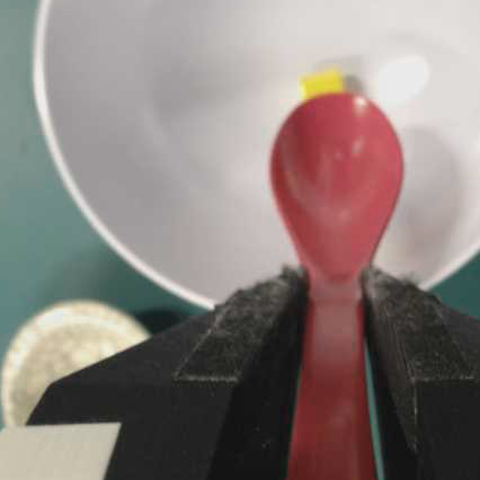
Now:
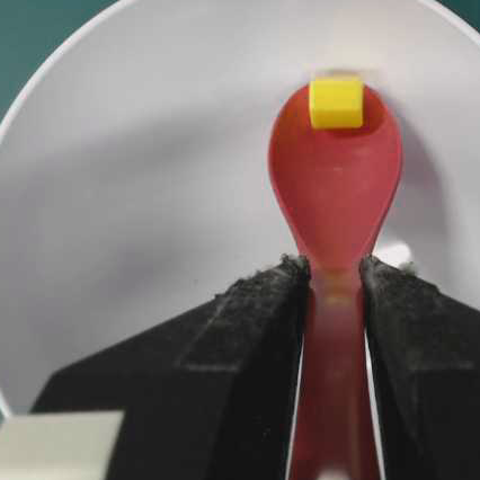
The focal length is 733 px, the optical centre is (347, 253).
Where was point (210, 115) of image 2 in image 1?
out of view
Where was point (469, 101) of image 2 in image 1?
out of view
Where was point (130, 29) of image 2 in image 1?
out of view
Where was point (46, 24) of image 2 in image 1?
out of view
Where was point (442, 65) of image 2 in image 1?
out of view
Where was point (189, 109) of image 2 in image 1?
out of view
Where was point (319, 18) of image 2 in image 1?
out of view
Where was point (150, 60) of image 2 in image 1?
out of view
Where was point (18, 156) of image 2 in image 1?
out of view
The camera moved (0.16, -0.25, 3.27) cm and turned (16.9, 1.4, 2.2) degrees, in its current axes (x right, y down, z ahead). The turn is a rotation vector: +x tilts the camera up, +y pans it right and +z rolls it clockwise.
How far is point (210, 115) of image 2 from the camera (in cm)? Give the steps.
Match in image 1: out of view, so can't triangulate
Depth by eye ≈ 24.2 cm
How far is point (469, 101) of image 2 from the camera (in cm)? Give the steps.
Match in image 1: out of view, so can't triangulate
Depth by eye ≈ 21.3 cm
